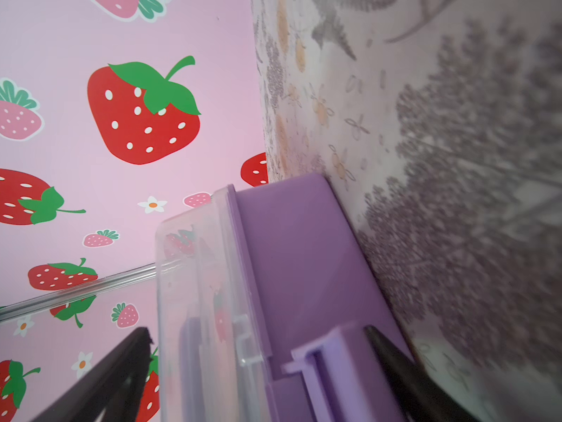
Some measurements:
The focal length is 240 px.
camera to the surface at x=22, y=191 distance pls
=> about 15.5 in
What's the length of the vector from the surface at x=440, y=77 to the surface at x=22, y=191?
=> about 24.6 in
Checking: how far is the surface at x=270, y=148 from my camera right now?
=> about 15.0 in
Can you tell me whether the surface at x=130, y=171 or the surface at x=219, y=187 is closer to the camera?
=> the surface at x=130, y=171
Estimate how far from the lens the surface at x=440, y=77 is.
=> about 2.8 in
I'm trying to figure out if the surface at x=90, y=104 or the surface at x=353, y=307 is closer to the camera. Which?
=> the surface at x=353, y=307
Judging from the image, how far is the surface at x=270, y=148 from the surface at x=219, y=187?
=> about 9.0 in
